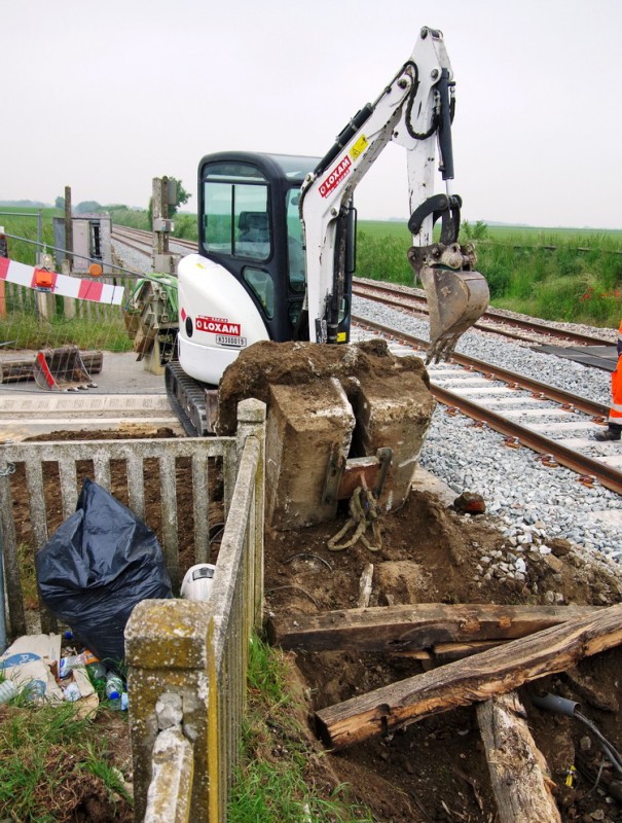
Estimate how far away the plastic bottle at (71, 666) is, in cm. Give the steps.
Opposite edges: (59, 666), (84, 666)
Actual span ≈ 13.6 cm
Apparent span = 84 - 59 = 25 px
Focal length ≈ 700 px
Distance = focal length × actual span / apparent span = 700 × 13.6 / 25 = 380.8 cm
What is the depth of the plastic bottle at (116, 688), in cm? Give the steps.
Opposite edges: (115, 673), (114, 709)
Actual span ≈ 18.5 cm
Apparent span = √((115 - 114)² + (709 - 673)²) = 36 px
Distance = focal length × actual span / apparent span = 700 × 18.5 / 36 = 359.7 cm
